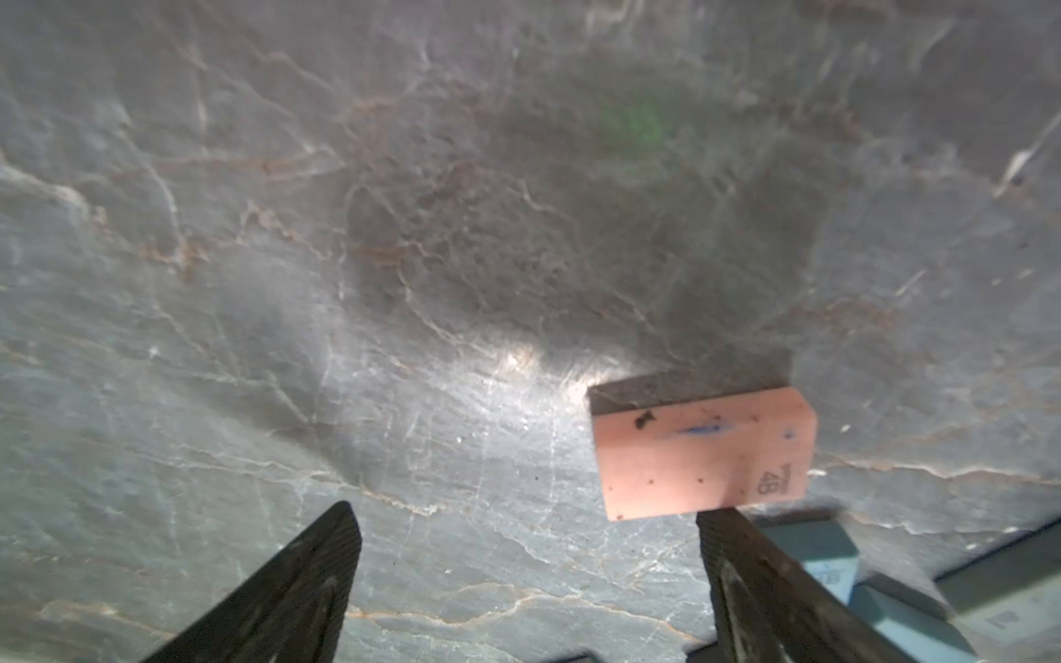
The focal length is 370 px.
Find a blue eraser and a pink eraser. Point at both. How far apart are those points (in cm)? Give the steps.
Blue eraser: pixel (815, 544), depth ≈ 9.6 cm
Pink eraser: pixel (720, 452), depth ≈ 8.2 cm
Offset across the image ≈ 4.2 cm
Depth offset = 9.6 - 8.2 = 1.4 cm
Distance = √(offset across the image² + depth offset²) = √(4.2² + 1.4²) = 4.4 cm
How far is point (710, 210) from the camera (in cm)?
6.4
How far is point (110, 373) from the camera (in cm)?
8.6
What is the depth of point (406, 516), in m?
0.11
